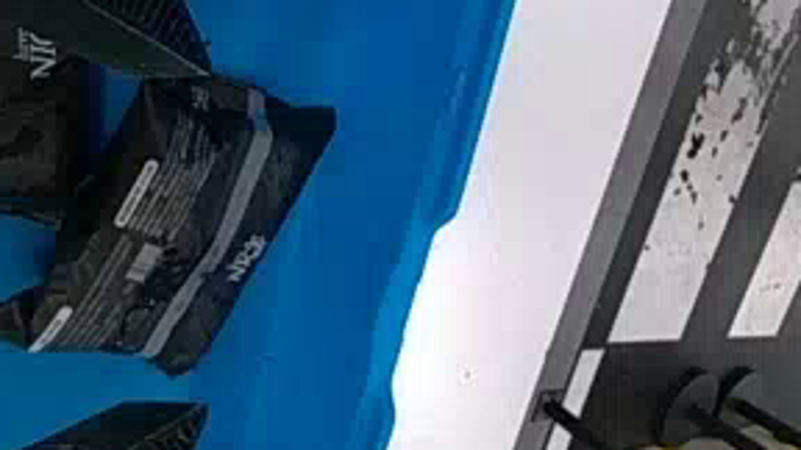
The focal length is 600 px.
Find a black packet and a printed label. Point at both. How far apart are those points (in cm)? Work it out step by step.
Black packet: pixel (179, 209), depth ≈ 21.2 cm
Printed label: pixel (146, 179), depth ≈ 19.8 cm
Difference in the image plane ≈ 1.1 cm
Depth difference = 21.2 − 19.8 = 1.4 cm
Straight-line distance = √(difference in the image plane² + depth difference²) = √(1.1² + 1.4²) = 1.8 cm
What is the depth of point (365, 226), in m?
0.252
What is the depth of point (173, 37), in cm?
15.8
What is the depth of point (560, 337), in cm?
169.9
